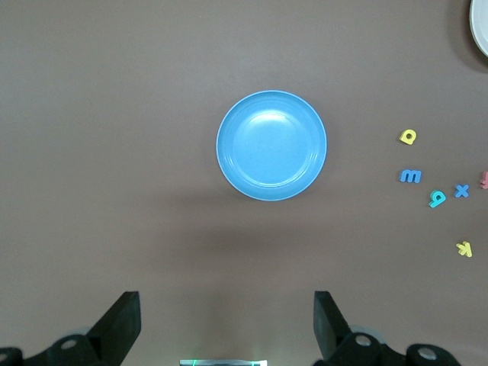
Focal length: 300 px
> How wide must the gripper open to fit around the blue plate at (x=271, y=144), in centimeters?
20.0cm
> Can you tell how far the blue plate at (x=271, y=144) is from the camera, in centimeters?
54.1cm
